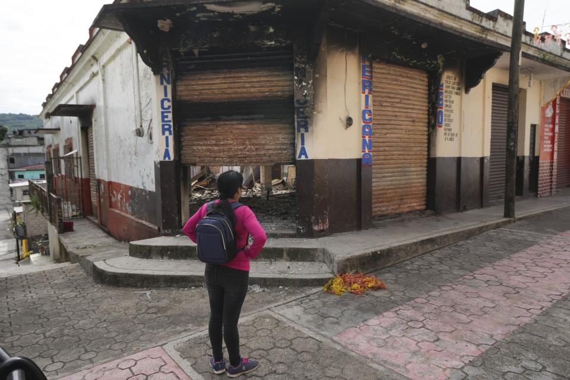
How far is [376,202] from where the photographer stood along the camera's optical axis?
6777mm

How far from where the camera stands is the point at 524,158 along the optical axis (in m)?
10.5

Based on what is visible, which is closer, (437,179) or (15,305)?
(15,305)

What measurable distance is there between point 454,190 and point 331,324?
19.2 ft

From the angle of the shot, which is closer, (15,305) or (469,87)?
(15,305)

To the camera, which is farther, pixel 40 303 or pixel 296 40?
pixel 296 40

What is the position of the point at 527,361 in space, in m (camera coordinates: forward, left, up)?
(2.77, -1.92, -1.36)

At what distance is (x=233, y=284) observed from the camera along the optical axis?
2.60m

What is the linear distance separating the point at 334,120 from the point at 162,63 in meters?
2.99

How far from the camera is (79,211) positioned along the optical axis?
40.1 feet

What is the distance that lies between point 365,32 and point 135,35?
12.2ft

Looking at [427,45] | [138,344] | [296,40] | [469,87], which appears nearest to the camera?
[138,344]

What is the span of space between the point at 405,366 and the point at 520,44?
6.91m

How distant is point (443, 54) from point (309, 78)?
3.65 meters

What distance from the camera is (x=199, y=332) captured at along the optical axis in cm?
338

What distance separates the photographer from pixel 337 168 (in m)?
5.86

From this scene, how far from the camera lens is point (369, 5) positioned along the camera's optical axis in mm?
4855

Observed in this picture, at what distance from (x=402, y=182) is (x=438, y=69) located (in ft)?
8.28

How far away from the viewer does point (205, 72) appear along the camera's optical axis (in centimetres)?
579

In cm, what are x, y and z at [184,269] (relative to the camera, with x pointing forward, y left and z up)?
(489, 140, -111)

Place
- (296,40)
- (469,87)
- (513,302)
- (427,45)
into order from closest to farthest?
(513,302) < (296,40) < (427,45) < (469,87)

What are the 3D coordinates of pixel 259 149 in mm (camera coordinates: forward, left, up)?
(5770, 416, 670)

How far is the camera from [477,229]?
22.1 feet
